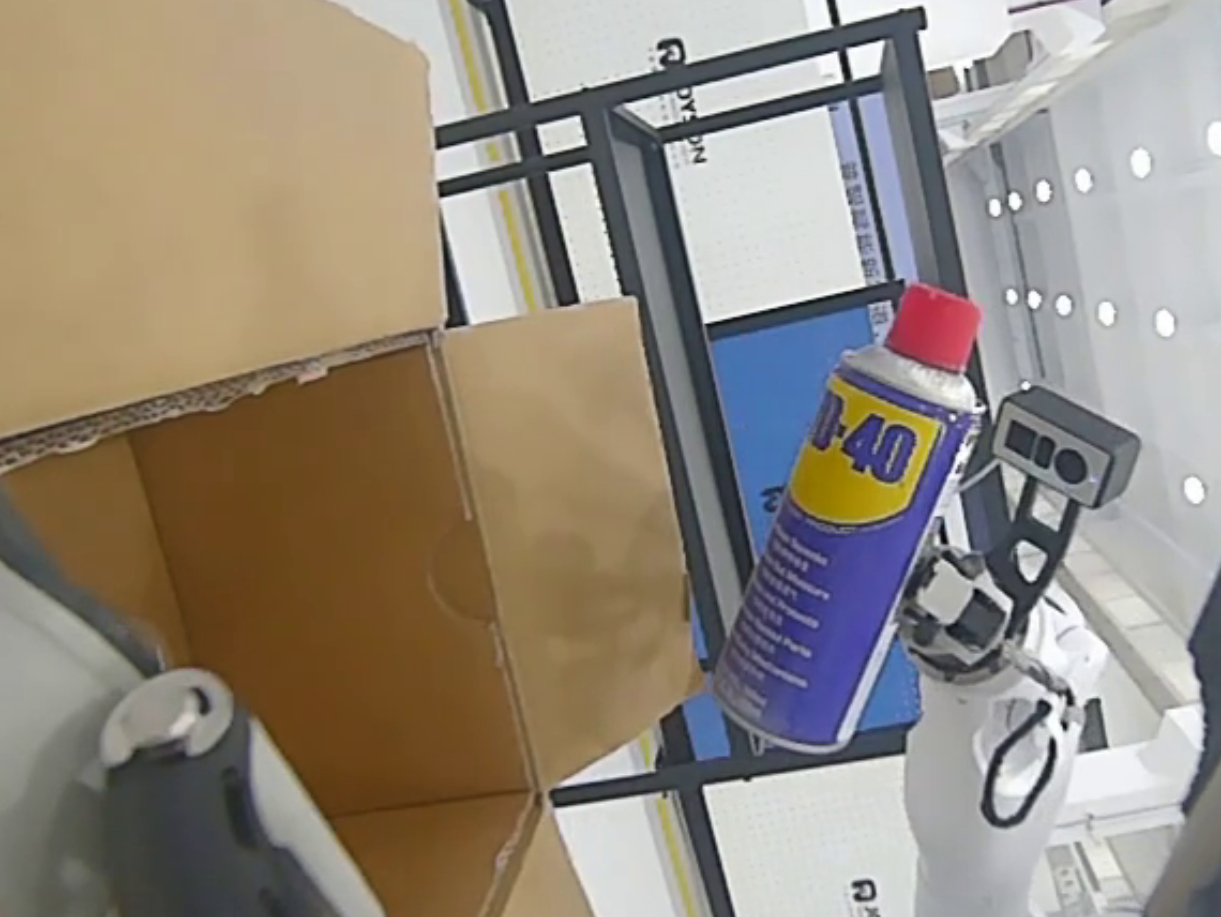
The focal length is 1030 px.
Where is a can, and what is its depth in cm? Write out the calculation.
Position in the image: (877, 463)
Edges: (768, 743), (946, 295)
Span in the image = √((946 - 768)² + (743 - 295)²) = 482 px
True span ≈ 19.5 cm
Depth = focal length · true span / span in the image = 1030 · 19.5 / 482 = 41.7 cm
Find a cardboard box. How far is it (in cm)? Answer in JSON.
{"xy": [106, 198], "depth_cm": 22.2}
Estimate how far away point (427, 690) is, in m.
0.48
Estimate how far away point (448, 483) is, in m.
0.46
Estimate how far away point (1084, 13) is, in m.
5.81
